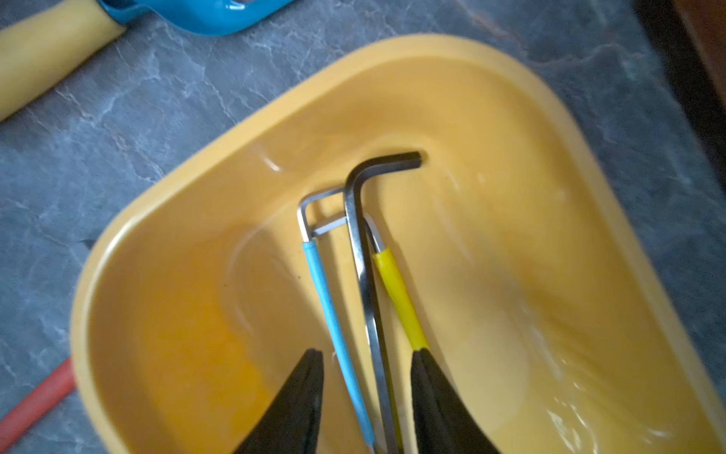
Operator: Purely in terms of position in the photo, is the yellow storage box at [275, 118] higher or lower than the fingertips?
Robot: higher
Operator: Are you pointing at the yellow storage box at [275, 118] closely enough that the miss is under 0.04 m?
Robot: no
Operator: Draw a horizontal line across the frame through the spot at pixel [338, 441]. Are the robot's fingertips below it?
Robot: no
